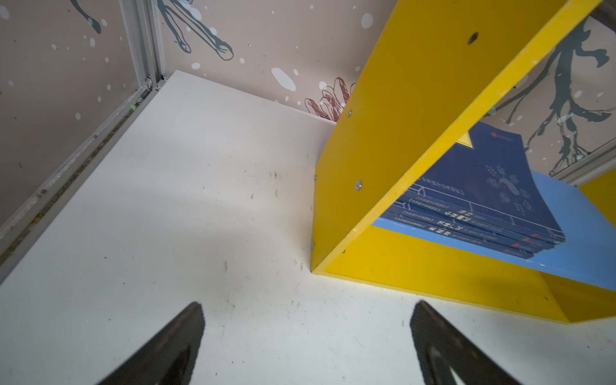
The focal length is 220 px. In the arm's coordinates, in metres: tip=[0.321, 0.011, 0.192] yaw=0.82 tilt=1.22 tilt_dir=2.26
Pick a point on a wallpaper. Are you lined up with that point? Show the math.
Wallpaper: at (67, 70)
Going straight down, the gripper lands at: (246, 360)
Error right in the picture ≈ -0.299 m
Error up in the picture ≈ 0.287 m
Picture right, in the arm's axes = (cos(yaw), sin(yaw)) = (cos(0.82), sin(0.82)) = (0.682, 0.731)
Picture up, in the arm's axes = (-sin(yaw), cos(yaw)) = (-0.731, 0.682)
Move = error right * picture right + error up * picture up = -0.299 * (0.682, 0.731) + 0.287 * (-0.731, 0.682) = (-0.414, -0.023) m
Goal = tip + move = (0.321, 0.011) + (-0.414, -0.023) = (-0.093, -0.012) m
Distance to move = sqrt((-0.414)^2 + (-0.023)^2) = 0.415 m
Lined up (within 0.02 m)? 0.415 >= 0.02, so no
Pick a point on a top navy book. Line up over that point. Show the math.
Top navy book: at (480, 177)
Going straight down, the gripper lands at: (246, 360)
Error right in the picture ≈ 0.184 m
Error up in the picture ≈ 0.127 m
Picture right, in the arm's axes = (cos(yaw), sin(yaw)) = (cos(0.82), sin(0.82)) = (0.682, 0.731)
Picture up, in the arm's axes = (-sin(yaw), cos(yaw)) = (-0.731, 0.682)
Move = error right * picture right + error up * picture up = 0.184 * (0.682, 0.731) + 0.127 * (-0.731, 0.682) = (0.033, 0.221) m
Goal = tip + move = (0.321, 0.011) + (0.033, 0.221) = (0.354, 0.232) m
Distance to move = sqrt(0.033^2 + 0.221^2) = 0.223 m
Lined up before moving (within 0.02 m)? 0.223 >= 0.02, so no
